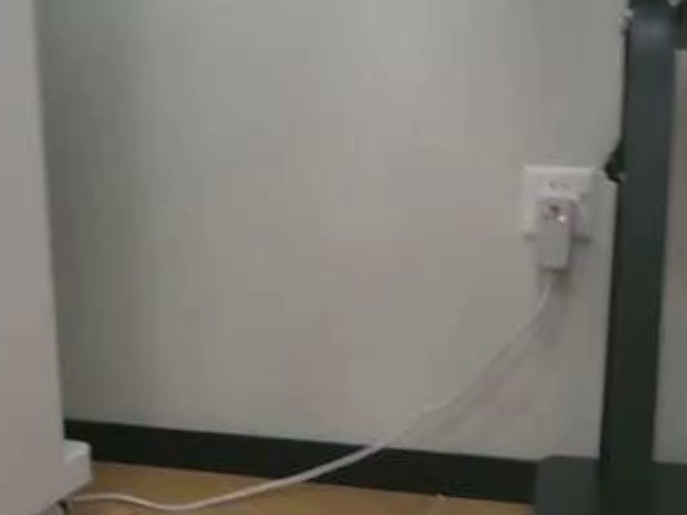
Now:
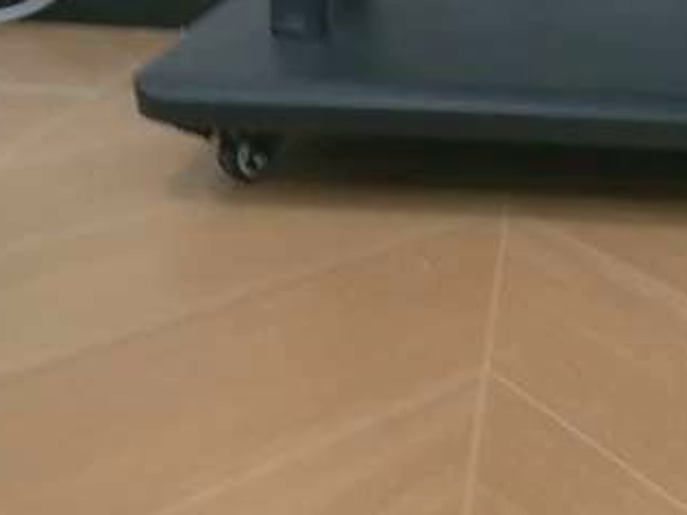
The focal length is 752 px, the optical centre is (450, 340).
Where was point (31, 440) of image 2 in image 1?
out of view
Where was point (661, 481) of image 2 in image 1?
out of view
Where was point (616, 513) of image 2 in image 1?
out of view
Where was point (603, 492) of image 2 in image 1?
out of view
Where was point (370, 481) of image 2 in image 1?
out of view
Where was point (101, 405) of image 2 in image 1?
out of view
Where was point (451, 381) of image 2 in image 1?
out of view
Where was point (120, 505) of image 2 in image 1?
out of view
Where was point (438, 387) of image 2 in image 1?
out of view
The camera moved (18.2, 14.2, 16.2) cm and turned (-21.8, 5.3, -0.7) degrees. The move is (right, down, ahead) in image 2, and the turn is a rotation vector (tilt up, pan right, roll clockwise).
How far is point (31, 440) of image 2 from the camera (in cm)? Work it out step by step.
Match in image 1: out of view, so can't triangulate
Estimated depth ≈ 28.0 cm
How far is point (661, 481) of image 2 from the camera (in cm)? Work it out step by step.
Match in image 1: out of view, so can't triangulate
Estimated depth ≈ 28.0 cm
